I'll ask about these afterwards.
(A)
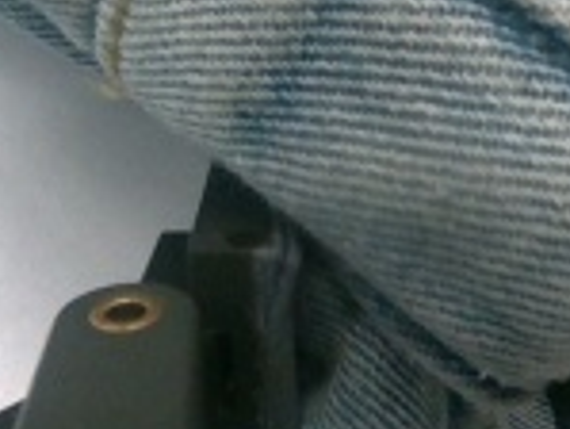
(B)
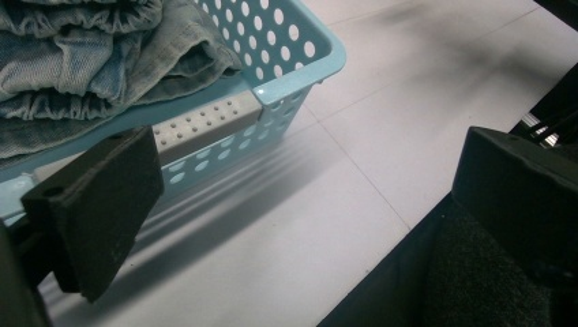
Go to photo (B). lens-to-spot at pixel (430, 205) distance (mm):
226
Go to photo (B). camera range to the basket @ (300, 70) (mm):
138
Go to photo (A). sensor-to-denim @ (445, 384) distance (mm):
81
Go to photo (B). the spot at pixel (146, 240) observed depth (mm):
157
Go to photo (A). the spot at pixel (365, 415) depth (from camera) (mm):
84
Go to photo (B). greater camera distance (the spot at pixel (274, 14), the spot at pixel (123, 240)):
spot at pixel (274, 14)
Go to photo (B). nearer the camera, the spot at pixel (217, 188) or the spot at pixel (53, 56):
spot at pixel (53, 56)
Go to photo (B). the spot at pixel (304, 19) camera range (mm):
164
